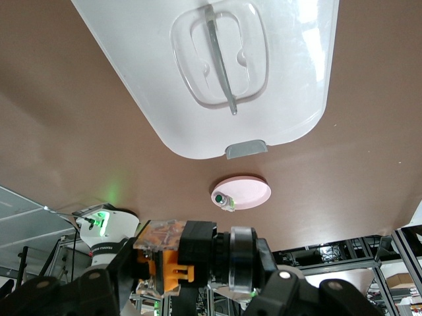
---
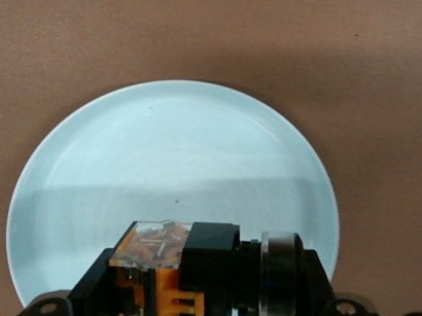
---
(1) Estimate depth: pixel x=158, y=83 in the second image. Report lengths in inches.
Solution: around 8.2 in
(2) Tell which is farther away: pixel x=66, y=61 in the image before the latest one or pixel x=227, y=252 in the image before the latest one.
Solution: pixel x=66, y=61 in the image before the latest one
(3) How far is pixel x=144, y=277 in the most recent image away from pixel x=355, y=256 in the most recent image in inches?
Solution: around 6.9 in
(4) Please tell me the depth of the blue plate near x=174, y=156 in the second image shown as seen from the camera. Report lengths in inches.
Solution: around 9.2 in
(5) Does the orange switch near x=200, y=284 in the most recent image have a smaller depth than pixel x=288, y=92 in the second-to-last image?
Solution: yes
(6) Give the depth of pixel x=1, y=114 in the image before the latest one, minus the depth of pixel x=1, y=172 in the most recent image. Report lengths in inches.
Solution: 11.1 in
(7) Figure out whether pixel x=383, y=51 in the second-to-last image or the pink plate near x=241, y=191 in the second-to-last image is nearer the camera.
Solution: pixel x=383, y=51 in the second-to-last image
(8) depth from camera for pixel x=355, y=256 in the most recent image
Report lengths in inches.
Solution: around 10.3 in
